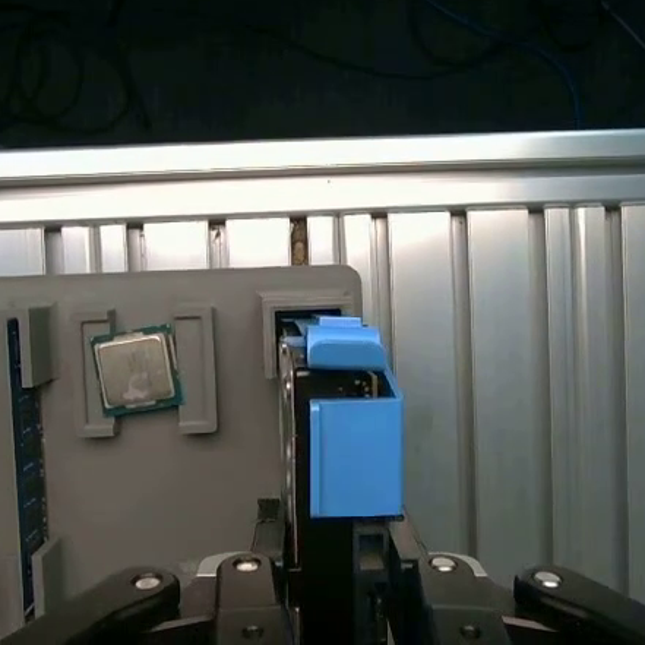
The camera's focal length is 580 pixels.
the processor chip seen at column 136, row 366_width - 35mm
